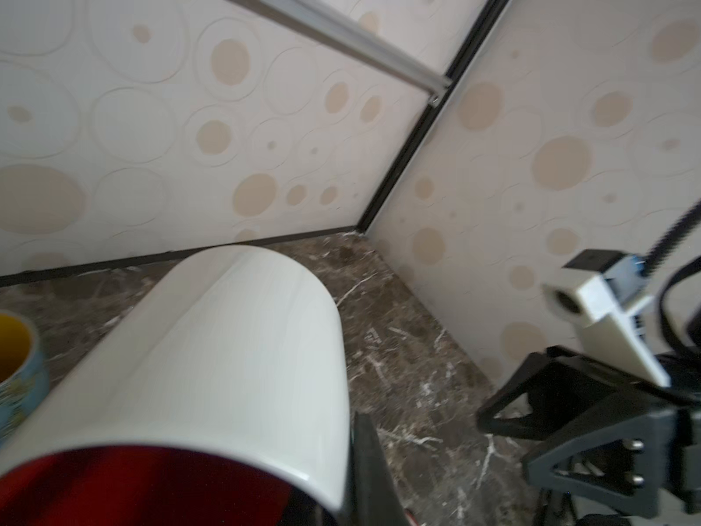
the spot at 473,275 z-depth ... 81.1 cm
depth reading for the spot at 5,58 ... 28.1 cm
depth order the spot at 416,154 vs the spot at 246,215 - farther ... the spot at 416,154
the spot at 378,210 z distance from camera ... 95.9 cm
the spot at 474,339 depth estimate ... 83.8 cm
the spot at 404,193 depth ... 90.3 cm
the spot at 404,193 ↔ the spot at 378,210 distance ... 10.1 cm
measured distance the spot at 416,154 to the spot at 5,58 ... 79.1 cm
